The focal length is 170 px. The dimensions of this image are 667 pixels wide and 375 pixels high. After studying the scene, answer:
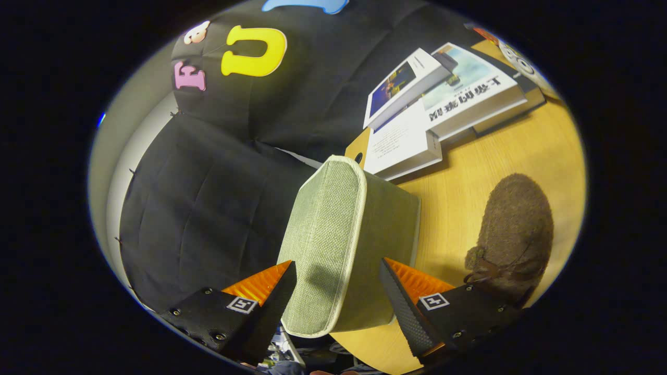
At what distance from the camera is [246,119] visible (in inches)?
31.46

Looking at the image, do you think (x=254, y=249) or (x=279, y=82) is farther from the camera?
(x=254, y=249)

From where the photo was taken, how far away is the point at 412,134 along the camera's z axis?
0.758 ft

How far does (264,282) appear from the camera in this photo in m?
0.094

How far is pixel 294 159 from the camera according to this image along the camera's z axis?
41.48 inches

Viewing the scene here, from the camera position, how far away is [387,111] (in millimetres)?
292

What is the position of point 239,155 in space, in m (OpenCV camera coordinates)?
(-0.647, -0.286, 0.961)

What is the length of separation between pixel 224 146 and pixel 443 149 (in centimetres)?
122.2

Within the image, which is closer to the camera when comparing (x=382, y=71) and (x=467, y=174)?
(x=467, y=174)

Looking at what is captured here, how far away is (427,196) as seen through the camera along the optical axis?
0.865ft

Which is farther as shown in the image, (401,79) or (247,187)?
(247,187)

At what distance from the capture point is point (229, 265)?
74.0 cm

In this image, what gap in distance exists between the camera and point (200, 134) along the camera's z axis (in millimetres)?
895

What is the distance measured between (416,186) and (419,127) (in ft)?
0.413

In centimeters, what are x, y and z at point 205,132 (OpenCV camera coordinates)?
(-100.8, -53.2, 91.0)

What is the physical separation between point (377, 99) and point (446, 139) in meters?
0.229

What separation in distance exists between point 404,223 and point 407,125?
0.596 feet

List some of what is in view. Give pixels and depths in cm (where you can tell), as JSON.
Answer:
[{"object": "grey-green fabric storage box", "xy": [338, 229]}, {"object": "black cloth wall", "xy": [208, 198], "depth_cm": 82.6}, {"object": "white booklet", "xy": [401, 145], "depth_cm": 25.2}, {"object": "wooden table", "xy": [469, 177], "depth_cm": 19.3}, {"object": "brown fuzzy shoe", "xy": [516, 229]}]
